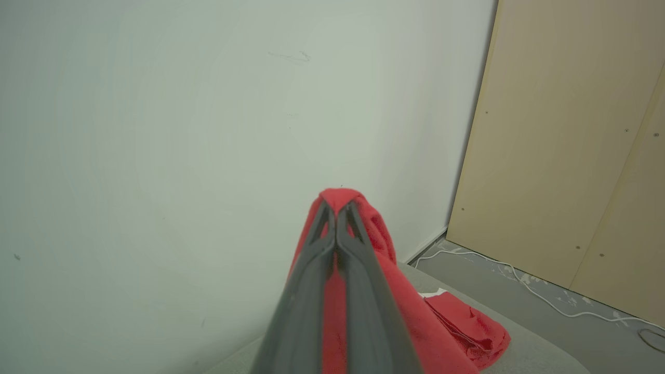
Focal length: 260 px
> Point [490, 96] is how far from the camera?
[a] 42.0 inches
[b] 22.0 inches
a
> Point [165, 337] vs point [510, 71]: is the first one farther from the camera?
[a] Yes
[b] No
b
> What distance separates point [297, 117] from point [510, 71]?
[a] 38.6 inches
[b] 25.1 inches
a
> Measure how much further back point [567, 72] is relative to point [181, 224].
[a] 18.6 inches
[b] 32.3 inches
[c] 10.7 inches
a
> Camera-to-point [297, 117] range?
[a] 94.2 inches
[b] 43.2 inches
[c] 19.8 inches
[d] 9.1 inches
c
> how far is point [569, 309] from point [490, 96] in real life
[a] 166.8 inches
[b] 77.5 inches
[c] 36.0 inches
c
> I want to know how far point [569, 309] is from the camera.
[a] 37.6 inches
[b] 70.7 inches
a
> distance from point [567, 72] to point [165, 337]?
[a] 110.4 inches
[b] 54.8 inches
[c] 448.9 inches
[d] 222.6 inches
b
